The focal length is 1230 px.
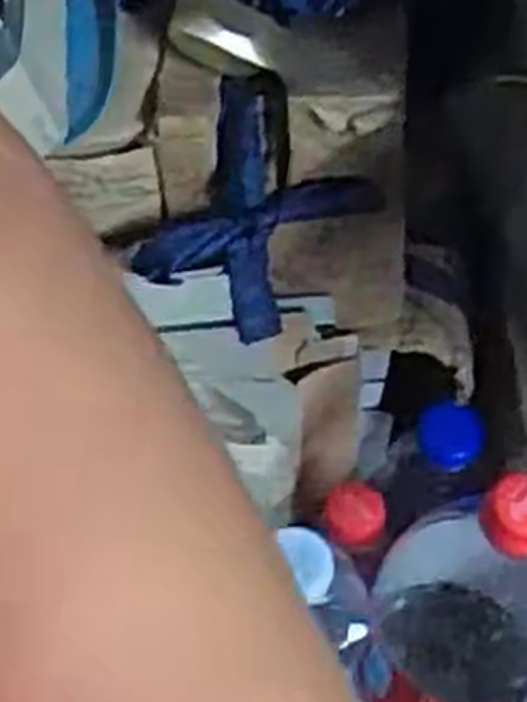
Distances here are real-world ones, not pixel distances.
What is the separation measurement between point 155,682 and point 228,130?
35.8cm

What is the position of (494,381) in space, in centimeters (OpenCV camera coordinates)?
(11.7, 1.5, 64.4)

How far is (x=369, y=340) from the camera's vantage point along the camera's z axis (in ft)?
2.059

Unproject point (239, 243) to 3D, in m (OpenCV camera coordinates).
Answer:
(-0.011, -0.047, 0.539)

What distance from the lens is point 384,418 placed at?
683 mm

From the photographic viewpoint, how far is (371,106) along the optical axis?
50.6 centimetres

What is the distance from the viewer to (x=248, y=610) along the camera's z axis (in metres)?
0.217

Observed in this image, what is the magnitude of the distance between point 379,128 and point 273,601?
0.323 metres

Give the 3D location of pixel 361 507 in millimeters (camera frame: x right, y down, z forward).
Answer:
(46, 75, 607)

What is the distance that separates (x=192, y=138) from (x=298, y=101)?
0.047 m

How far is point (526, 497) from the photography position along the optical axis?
1.640 feet

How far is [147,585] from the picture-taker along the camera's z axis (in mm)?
212

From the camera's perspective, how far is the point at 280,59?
1.744 ft

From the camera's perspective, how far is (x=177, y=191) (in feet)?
1.797

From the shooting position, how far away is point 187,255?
0.548 metres
